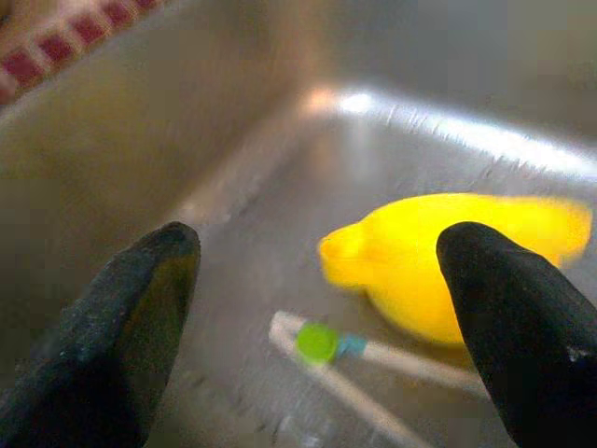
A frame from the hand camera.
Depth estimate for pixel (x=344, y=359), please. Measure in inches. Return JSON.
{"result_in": 9.1}
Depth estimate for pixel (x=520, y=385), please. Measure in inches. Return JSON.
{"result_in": 2.7}
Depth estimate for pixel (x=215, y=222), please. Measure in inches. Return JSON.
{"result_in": 12.2}
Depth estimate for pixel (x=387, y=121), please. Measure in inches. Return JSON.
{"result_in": 12.8}
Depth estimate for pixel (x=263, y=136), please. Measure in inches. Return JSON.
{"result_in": 13.0}
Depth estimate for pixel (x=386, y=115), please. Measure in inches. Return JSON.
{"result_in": 12.8}
